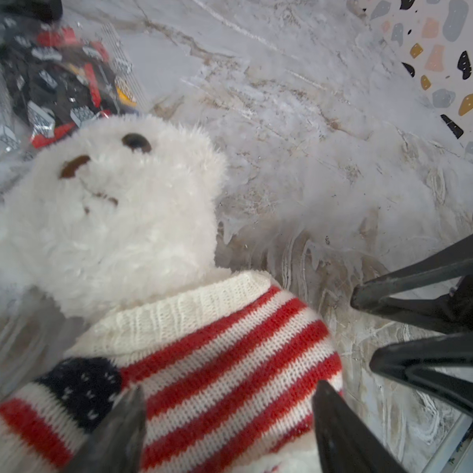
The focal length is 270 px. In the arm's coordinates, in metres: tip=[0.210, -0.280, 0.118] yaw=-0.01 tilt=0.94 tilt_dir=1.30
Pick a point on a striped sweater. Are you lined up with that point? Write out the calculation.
Striped sweater: at (224, 352)
Where the gripper would land, going straight down: (208, 399)
Error right in the image: about 0.007 m
Error up in the image: about 0.018 m
Image right, in the arm's axes = (cos(yaw), sin(yaw)) = (cos(-0.01), sin(-0.01)) = (1.000, -0.010)
Image up, in the arm's axes = (-sin(yaw), cos(yaw)) = (0.010, 1.000)
Move = error right * image right + error up * image up = 0.007 * (1.000, -0.010) + 0.018 * (0.010, 1.000) = (0.007, 0.018) m
New position = tip + move = (0.210, -0.280) + (0.007, 0.018) = (0.217, -0.262) m
Distance to move = sqrt(0.007^2 + 0.018^2) = 0.019 m
Lined up (within 0.02 m)? 0.019 < 0.02, so yes
